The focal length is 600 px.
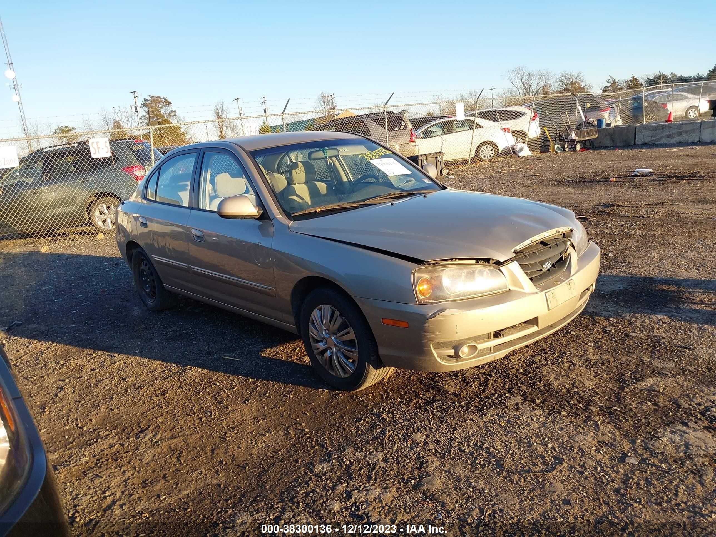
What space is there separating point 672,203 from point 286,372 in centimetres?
755

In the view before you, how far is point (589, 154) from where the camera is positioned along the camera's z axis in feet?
61.8

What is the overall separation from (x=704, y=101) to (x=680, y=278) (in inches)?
907

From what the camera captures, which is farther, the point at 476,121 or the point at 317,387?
the point at 476,121

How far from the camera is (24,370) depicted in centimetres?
489

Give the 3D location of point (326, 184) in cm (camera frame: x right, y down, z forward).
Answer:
(-24, -64, 458)

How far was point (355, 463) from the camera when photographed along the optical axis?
3092mm

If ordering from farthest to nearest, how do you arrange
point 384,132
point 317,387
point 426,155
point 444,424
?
point 384,132 > point 426,155 > point 317,387 > point 444,424

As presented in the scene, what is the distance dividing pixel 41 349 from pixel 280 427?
118 inches

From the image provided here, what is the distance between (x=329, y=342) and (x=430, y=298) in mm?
850

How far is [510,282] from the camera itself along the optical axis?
3432 mm

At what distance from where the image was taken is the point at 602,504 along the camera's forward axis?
8.48ft

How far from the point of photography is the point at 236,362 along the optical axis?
4.57 metres

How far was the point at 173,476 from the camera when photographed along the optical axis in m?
3.14

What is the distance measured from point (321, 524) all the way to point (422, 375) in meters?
1.60

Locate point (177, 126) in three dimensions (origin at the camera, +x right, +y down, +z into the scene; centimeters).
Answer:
(-442, -347, 1458)

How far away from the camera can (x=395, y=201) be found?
14.4 feet

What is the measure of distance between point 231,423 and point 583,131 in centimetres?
1966

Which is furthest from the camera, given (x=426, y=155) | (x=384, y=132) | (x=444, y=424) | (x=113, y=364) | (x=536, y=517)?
(x=384, y=132)

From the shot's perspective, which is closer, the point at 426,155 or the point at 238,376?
the point at 238,376

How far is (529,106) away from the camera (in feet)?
70.8

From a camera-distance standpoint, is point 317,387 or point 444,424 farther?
point 317,387

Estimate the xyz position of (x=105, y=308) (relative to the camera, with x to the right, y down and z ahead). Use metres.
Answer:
(-2.74, 0.43, 6.48)
